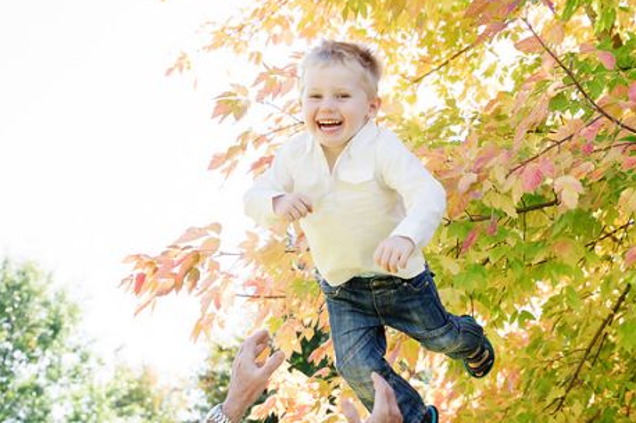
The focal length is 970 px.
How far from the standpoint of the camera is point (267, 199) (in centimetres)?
255

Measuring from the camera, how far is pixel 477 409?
564cm

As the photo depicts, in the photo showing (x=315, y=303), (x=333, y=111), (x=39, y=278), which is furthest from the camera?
(x=39, y=278)

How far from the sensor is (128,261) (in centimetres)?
361

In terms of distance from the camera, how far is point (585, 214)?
387 centimetres

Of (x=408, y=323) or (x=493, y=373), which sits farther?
(x=493, y=373)

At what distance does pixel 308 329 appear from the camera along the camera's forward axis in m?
4.93

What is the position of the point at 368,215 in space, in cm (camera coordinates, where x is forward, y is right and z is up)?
(262, 14, -1)

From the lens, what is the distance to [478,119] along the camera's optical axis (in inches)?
193

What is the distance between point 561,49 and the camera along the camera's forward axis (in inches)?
263

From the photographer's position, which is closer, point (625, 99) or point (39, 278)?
point (625, 99)

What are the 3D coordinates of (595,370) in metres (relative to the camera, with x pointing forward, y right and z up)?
(5.23, 1.50, -0.86)

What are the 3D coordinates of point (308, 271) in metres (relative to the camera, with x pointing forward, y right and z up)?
(4.40, -0.04, -0.27)

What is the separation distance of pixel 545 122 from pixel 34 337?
22.9 metres

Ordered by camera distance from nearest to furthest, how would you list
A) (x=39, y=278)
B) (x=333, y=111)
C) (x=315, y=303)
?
1. (x=333, y=111)
2. (x=315, y=303)
3. (x=39, y=278)

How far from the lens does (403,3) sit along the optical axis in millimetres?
4549

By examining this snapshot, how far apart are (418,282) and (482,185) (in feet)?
2.95

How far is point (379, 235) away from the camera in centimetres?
263

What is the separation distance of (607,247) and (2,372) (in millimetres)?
22153

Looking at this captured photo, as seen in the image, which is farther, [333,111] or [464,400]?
[464,400]

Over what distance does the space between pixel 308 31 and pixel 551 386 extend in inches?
99.1

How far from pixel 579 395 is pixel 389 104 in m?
1.81

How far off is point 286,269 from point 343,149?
186 cm
